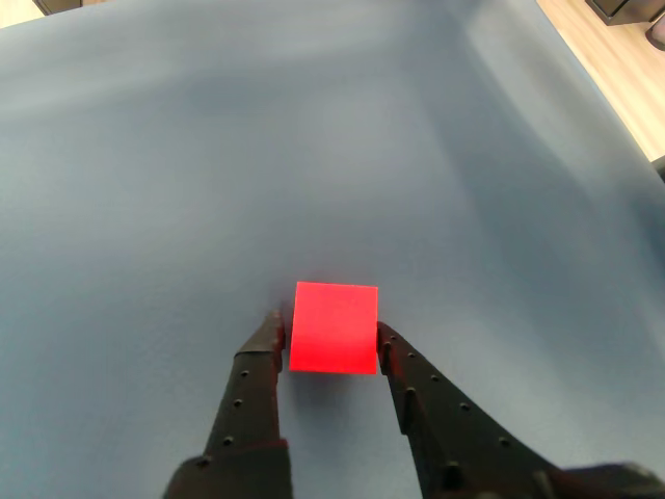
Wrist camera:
> Is point column 314, row 205 less than 7.7 cm away from where the picture was taken? Answer yes or no.
no
> What's the extra depth of point column 471, row 149 beyond point column 519, row 356? Answer in a sentence.
Point column 471, row 149 is more remote from the camera than point column 519, row 356 by 3.8 cm.
> How far would I have to move to get from point column 519, row 356 to point column 68, row 445 in a straight line? Answer in a sentence.
Point column 519, row 356 and point column 68, row 445 are 24.1 cm apart.
> Depth of point column 180, row 385 from the viewer? Answer in a sentence.
Point column 180, row 385 appears at a camera distance of 13.3 cm.
> How much distance separates the camera from point column 288, row 288? Answer in a sentence.
In camera coordinates, point column 288, row 288 has a depth of 15.0 cm.
